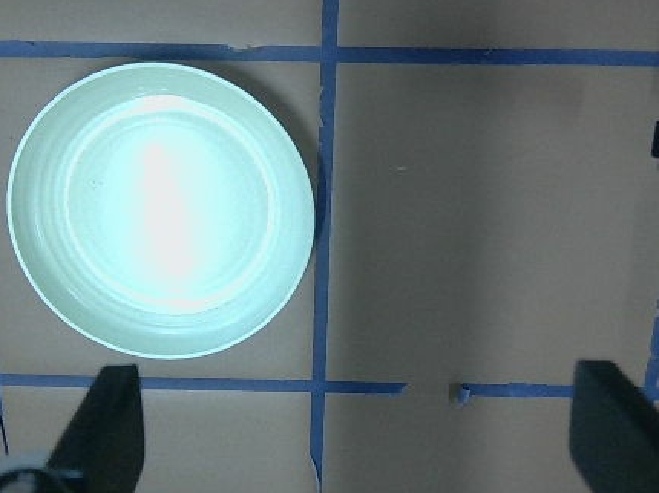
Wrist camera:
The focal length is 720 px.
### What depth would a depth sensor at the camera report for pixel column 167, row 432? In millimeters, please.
About 536 mm

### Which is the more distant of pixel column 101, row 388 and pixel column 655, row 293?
Pixel column 655, row 293

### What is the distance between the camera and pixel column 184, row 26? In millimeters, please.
About 439 mm

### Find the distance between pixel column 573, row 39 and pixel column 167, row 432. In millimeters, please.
About 392 mm

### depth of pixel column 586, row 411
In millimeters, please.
About 142 mm

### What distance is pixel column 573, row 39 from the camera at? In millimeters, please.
About 447 mm

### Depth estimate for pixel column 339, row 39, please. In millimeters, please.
About 444 mm

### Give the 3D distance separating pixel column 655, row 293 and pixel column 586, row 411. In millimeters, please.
About 404 mm

